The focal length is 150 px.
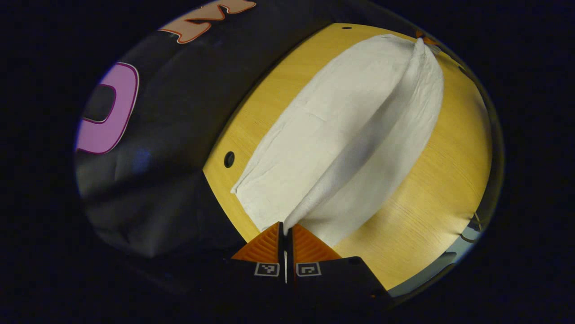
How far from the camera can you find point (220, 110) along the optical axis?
0.414 meters

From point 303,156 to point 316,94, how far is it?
17.3 centimetres

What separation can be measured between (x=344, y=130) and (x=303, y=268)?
259 millimetres

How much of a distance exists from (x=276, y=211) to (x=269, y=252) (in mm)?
221

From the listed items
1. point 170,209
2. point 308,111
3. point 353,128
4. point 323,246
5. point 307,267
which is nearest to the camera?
point 307,267

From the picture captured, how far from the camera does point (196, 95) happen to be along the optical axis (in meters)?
0.309

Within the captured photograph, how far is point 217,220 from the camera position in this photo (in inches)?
21.74

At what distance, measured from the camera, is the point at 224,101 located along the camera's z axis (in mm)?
400

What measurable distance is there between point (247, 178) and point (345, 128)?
26.6 cm

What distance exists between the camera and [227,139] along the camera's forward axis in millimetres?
442

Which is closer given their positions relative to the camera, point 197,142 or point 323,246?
point 323,246

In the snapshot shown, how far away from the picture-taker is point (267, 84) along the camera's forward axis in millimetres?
405

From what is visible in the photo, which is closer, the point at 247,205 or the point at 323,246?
the point at 323,246

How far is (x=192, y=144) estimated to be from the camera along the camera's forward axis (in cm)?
41.2

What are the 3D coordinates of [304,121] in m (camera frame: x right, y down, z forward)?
(0.038, -0.107, 0.302)

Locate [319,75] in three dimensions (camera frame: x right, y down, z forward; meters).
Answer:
(0.082, -0.262, 0.301)

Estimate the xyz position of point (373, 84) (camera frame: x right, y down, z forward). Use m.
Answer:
(0.193, -0.201, 0.230)

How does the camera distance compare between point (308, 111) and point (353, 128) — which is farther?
point (308, 111)

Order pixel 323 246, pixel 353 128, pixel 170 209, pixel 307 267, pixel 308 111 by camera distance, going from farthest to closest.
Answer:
1. pixel 170 209
2. pixel 308 111
3. pixel 353 128
4. pixel 323 246
5. pixel 307 267

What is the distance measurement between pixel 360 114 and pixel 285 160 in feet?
0.626

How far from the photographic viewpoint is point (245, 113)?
42.5 centimetres

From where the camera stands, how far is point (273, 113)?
14.44 inches

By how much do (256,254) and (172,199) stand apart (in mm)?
501
